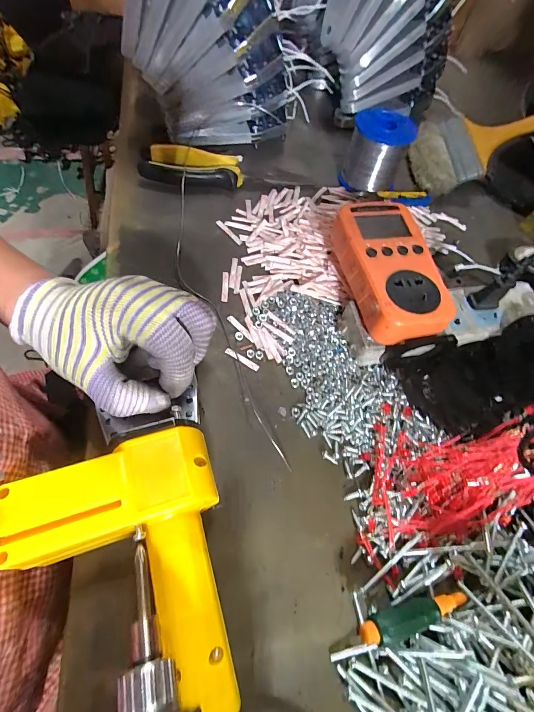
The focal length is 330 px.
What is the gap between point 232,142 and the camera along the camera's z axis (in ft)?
1.283

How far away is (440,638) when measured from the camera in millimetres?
207

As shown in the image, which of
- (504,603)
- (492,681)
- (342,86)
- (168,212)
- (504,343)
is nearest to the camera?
(492,681)

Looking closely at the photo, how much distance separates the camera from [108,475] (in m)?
0.190

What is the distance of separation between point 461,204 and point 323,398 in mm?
312

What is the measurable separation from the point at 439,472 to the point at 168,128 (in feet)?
1.463

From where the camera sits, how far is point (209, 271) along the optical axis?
32.2 centimetres

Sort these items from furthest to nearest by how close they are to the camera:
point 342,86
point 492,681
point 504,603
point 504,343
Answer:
point 342,86, point 504,343, point 504,603, point 492,681

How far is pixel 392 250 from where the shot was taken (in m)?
0.267

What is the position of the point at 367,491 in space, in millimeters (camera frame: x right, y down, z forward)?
(75, 102, 247)

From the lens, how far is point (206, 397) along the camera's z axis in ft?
0.881

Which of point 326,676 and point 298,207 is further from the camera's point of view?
point 298,207

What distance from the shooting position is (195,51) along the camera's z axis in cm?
32.8

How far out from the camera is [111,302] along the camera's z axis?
0.643ft

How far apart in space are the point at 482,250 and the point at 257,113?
0.297 meters

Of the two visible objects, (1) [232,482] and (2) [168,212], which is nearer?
(1) [232,482]

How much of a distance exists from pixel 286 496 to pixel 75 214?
1465 mm

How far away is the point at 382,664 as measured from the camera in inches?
8.00

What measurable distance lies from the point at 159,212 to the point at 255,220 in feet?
0.330

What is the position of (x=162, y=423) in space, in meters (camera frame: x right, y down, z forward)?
(-0.066, 0.043, 0.208)

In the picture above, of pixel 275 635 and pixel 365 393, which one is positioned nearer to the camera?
pixel 275 635

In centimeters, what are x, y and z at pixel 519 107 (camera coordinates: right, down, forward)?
(33.4, -32.9, 44.0)

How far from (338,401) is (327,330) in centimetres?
6.6
